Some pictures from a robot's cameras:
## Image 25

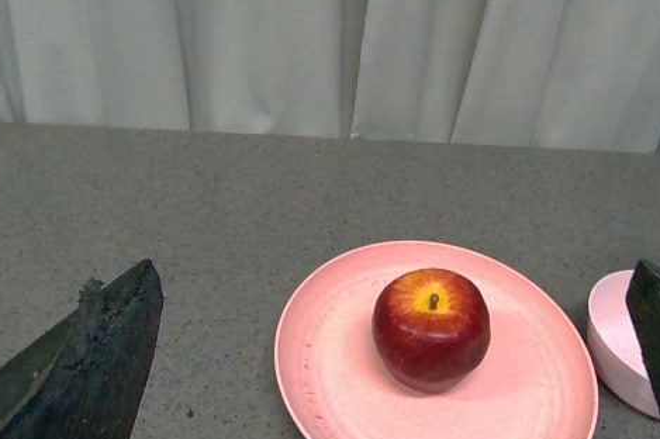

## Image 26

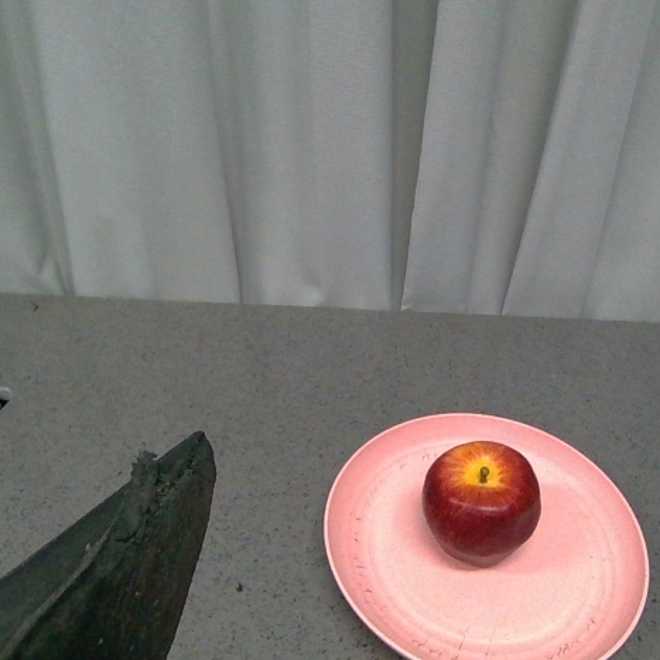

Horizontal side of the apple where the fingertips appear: left
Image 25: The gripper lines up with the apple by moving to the right.
